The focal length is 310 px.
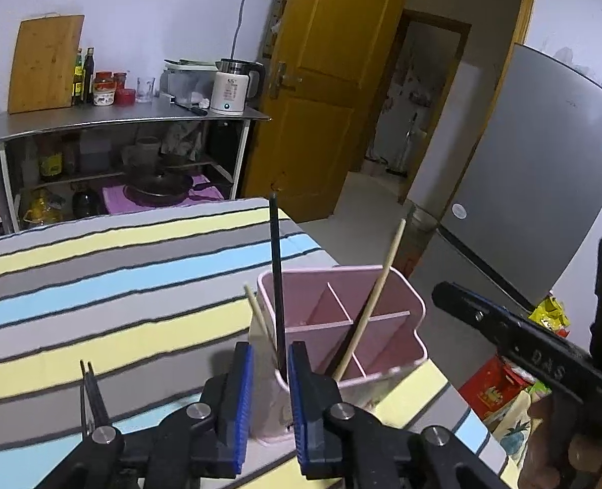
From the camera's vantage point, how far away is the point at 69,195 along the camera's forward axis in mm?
1197

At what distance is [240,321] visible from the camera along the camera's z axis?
0.368 m

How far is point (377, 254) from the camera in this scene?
6.798 feet

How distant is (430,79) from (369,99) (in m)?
2.041

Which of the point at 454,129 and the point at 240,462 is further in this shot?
the point at 454,129

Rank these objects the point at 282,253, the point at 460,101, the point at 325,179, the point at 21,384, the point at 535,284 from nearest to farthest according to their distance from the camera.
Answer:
the point at 21,384 < the point at 282,253 < the point at 535,284 < the point at 325,179 < the point at 460,101

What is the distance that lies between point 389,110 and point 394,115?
14.0 centimetres

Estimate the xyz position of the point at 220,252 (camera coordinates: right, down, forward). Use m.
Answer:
(-0.124, 0.012, 0.471)

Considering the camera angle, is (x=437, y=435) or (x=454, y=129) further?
(x=454, y=129)

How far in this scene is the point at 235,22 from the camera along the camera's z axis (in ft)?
4.329

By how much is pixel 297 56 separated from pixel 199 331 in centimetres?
140.2

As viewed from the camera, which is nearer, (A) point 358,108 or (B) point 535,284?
(B) point 535,284

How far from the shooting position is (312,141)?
171.5cm

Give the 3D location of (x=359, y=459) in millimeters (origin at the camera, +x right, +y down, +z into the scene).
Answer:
(15, 49, 58)

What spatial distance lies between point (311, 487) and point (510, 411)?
978 mm

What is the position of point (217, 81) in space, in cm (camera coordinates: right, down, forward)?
(-32.3, -67.1, 110.9)

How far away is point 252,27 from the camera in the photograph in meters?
1.395

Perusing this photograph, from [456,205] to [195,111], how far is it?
41.27 inches

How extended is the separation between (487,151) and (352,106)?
1.059 meters

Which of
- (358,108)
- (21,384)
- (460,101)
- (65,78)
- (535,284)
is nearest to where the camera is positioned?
(21,384)

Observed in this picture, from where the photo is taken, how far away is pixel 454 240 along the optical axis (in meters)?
1.048

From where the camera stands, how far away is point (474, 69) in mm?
2123

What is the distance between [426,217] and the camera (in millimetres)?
2724
